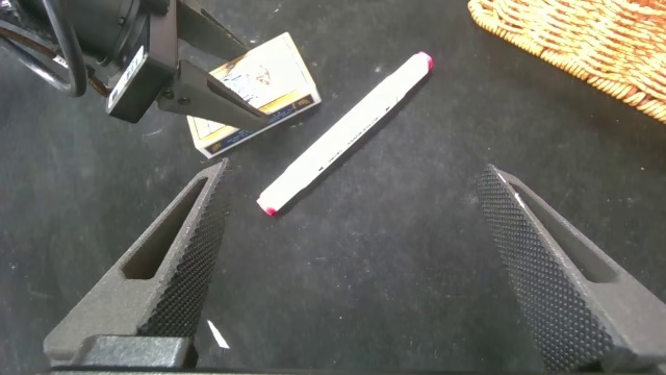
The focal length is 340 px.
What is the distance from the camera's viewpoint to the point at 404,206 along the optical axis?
205 mm

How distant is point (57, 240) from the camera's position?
0.26m

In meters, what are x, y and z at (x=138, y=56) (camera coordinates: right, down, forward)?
(-0.091, -0.064, 0.160)

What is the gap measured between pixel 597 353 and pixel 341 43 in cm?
24.9

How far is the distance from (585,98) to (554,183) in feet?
0.20

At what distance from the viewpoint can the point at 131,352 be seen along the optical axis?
0.06 m

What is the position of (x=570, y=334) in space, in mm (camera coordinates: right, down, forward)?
(55, 33, 76)

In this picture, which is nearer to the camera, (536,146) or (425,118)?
(536,146)

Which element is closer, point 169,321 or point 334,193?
point 169,321

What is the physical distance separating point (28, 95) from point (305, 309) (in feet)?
1.18

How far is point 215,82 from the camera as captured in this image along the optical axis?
0.653 feet

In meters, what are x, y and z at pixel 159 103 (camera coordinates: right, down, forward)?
(-0.090, -0.046, 0.177)

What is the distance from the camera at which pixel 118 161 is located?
0.27 m

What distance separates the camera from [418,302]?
18.4 cm

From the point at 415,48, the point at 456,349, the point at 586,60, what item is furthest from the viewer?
the point at 415,48

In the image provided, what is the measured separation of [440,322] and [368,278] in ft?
0.14

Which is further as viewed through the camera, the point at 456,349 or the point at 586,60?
the point at 586,60

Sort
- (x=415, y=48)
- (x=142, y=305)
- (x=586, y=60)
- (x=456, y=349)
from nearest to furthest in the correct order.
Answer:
(x=142, y=305) → (x=456, y=349) → (x=586, y=60) → (x=415, y=48)

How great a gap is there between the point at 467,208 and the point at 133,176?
0.804 ft

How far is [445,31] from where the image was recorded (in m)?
0.24

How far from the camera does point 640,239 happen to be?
6.71 inches

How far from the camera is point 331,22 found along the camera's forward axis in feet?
0.90

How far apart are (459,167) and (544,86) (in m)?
0.08
